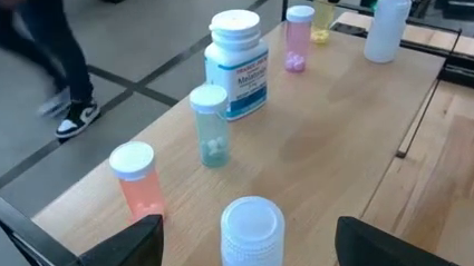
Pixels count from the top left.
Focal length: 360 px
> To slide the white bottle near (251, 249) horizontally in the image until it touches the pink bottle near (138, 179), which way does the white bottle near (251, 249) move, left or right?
Left
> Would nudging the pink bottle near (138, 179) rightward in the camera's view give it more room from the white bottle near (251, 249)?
No
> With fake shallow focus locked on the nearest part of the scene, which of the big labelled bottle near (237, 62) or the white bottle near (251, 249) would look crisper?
The white bottle
